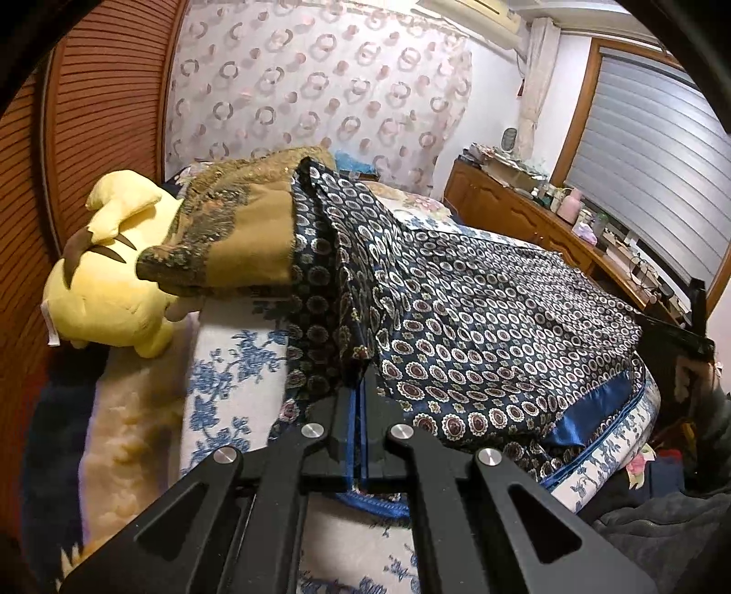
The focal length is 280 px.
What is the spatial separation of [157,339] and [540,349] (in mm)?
551

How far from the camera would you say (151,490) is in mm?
252

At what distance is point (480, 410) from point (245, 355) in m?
0.16

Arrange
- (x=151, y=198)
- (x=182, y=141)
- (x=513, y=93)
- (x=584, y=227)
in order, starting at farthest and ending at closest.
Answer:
1. (x=513, y=93)
2. (x=182, y=141)
3. (x=584, y=227)
4. (x=151, y=198)

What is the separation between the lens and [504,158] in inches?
62.90

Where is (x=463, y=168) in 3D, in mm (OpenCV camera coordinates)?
(887, -1169, 2049)

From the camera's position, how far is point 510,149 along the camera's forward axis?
1.92m

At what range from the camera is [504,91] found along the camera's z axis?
1697 mm

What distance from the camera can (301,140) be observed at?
1785mm

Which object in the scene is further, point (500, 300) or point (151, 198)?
point (151, 198)

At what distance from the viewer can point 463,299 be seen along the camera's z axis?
0.28m

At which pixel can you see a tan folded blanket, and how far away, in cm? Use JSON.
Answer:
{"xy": [242, 228], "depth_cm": 21.9}

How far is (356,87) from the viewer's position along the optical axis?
63.01 inches

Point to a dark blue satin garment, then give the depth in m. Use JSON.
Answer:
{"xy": [494, 315], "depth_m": 0.269}

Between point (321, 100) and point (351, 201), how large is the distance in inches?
77.53

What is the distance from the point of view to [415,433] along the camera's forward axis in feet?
0.25

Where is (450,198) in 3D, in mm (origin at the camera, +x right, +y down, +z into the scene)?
(811, -954, 2261)

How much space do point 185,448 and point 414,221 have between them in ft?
1.46

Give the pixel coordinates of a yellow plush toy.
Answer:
(109, 278)

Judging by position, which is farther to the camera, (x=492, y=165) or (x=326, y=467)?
(x=492, y=165)
